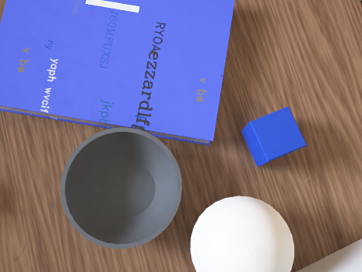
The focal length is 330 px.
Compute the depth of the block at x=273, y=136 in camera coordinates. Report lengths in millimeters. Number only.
236
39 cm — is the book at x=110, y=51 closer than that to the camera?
yes
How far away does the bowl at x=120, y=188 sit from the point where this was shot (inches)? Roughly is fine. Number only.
10
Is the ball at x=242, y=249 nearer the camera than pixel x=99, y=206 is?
yes
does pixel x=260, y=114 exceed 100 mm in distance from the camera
yes
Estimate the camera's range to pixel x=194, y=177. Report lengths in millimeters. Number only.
259
